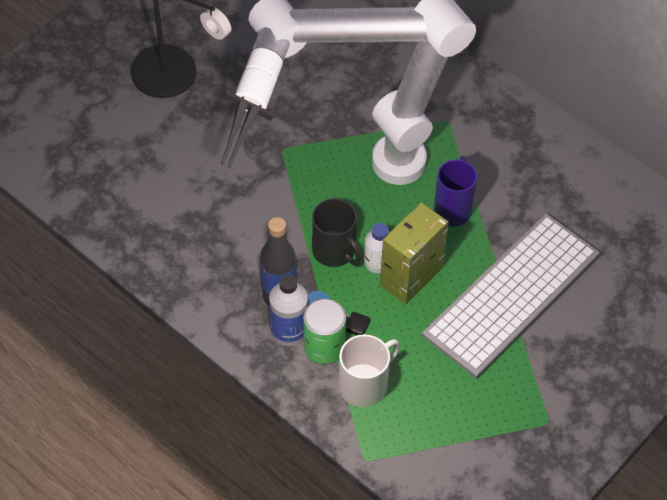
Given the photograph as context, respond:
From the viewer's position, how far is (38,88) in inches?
130.16

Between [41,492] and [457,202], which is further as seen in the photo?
[41,492]

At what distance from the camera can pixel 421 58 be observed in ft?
9.715

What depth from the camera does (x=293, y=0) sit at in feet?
11.291

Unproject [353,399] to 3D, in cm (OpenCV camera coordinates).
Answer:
(3.4, 26.2, 291.4)

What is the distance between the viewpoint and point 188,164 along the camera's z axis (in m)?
3.210

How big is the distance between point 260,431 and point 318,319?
104.7cm

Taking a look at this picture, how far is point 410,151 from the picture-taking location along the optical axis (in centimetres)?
314.2

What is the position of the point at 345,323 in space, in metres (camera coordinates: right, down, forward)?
(0.021, 0.129, 2.909)

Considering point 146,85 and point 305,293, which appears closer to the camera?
point 305,293

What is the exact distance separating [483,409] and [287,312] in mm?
386

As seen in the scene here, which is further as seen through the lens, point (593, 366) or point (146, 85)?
point (146, 85)

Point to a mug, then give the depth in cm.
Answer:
(334, 233), 312.2 cm

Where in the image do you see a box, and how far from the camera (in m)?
(413, 252), 2.921 m

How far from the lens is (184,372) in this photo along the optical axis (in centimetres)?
397.1

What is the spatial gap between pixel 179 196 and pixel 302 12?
1.451 feet

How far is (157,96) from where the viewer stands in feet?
10.792

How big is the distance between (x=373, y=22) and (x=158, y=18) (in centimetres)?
47.5

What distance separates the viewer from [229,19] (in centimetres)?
341.1
